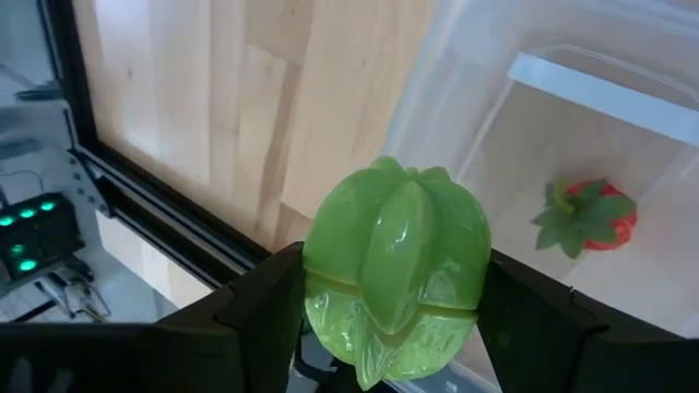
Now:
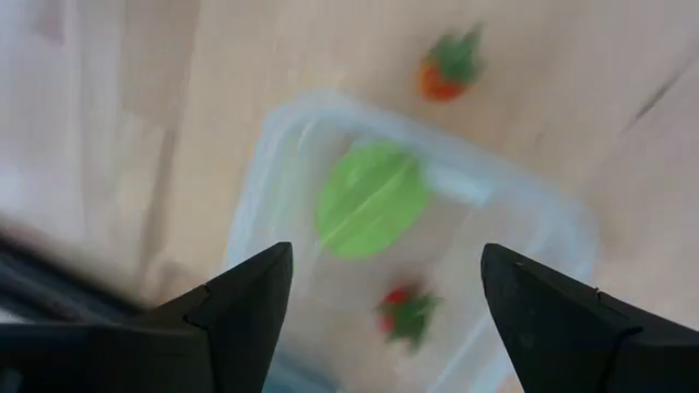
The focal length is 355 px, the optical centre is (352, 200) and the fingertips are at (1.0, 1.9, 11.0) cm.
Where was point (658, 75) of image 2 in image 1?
out of view
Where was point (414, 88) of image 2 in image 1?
out of view
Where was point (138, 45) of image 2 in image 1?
out of view
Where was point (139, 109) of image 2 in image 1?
[263, 40]
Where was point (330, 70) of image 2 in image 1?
out of view
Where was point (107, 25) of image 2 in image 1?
out of view
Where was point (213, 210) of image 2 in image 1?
[332, 152]
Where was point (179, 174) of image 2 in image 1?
[300, 112]
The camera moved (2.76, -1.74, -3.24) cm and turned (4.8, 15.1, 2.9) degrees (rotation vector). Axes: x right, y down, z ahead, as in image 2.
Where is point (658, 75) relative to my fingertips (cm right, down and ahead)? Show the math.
Match in image 1: out of view, so can't triangulate
Depth by eye ≈ 16.5 cm
Right of the camera ≈ 14.4 cm
Down from the camera ≈ -5.9 cm
From the fingertips = (right, down, depth) - fingertips = (14.4, -5.9, 16.5) - (1.0, 1.9, 11.0) = (13.4, -7.8, 5.5) cm
Would closing now pinch that exact spot? no
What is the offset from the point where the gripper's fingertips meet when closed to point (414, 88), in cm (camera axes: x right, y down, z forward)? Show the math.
Match in image 1: out of view, so can't triangulate
Depth by eye ≈ 19.6 cm
Right of the camera = (x - centre x) × depth / focal length = (414 - 352) × 19.6 / 355 = 3.4 cm
Down from the camera = (y - centre y) × depth / focal length = (88 - 200) × 19.6 / 355 = -6.2 cm
From the fingertips = (right, down, depth) - fingertips = (3.4, -6.2, 19.6) - (1.0, 1.9, 11.0) = (2.4, -8.1, 8.6) cm
Would closing now pinch that exact spot? no
